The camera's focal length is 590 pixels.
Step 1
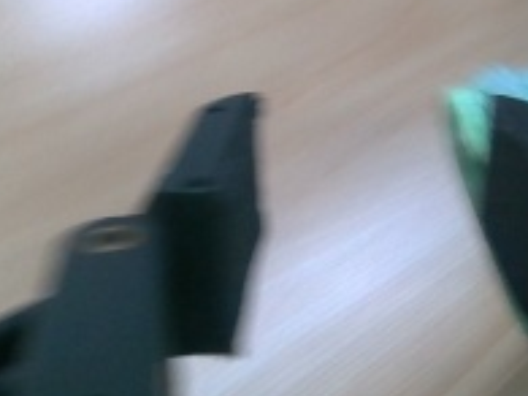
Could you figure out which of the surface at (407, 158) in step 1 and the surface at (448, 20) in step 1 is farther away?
The surface at (448, 20) in step 1.
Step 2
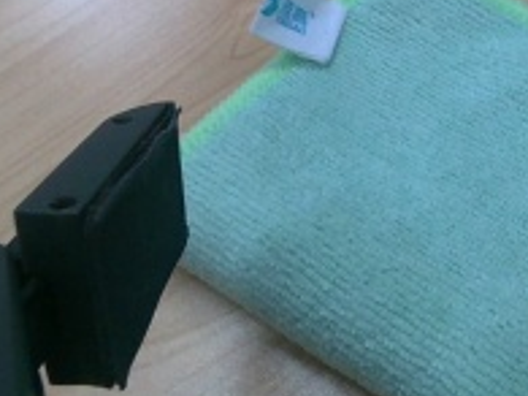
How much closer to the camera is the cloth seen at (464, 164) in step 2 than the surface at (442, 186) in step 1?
0.110 m.
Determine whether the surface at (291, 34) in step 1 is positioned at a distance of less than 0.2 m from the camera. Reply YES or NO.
NO.
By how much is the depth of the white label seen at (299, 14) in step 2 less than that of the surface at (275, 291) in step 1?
0.068 m.
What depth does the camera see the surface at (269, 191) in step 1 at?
0.259 m.
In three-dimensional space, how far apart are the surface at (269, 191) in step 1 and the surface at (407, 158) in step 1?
0.069 m.
